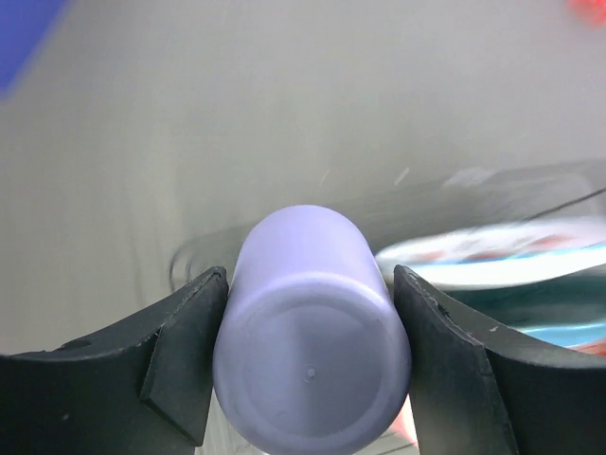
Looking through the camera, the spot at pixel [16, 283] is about 35cm away.
